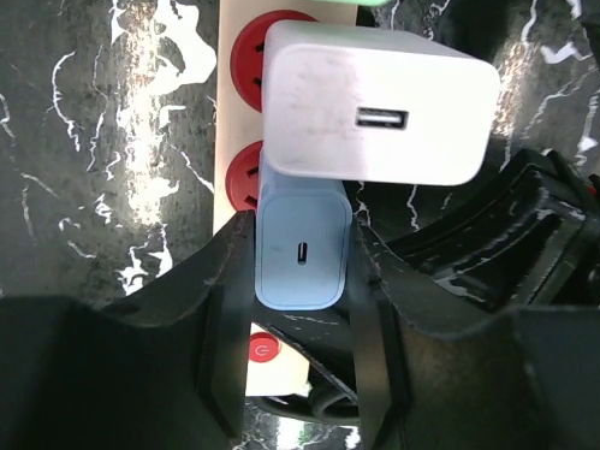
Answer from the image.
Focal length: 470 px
<question>Which side of the socket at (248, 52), right or left as the camera sees it, would you poke so that it slides farther from the white plug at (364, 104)?
a: left
b: right</question>
<answer>b</answer>
<question>In a re-render with exponential distance fog, which would show weaker contrast, the socket or the white plug?
a: the white plug
b: the socket</question>
<answer>b</answer>
<question>If this photo were flipped top-to-bottom, would the white plug be to the right or left of the socket?
a: left
b: right</question>
<answer>b</answer>
